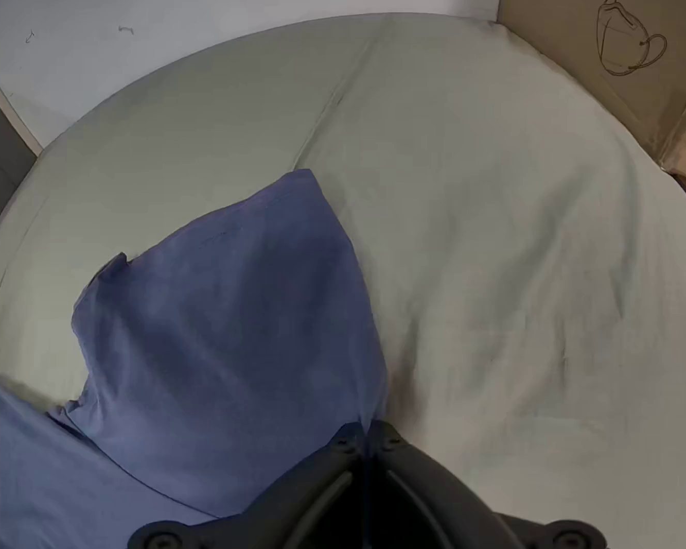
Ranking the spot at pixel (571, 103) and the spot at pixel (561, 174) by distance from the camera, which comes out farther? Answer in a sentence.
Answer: The spot at pixel (571, 103) is farther.
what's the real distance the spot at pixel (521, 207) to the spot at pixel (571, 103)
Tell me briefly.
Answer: approx 0.239 metres
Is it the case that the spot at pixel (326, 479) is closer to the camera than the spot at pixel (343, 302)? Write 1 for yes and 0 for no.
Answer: 1
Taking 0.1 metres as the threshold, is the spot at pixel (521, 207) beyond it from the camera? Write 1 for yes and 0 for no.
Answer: 1
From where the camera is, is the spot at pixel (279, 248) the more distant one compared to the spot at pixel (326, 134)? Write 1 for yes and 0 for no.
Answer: 0
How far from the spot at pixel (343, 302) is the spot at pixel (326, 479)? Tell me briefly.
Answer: About 0.089 metres.
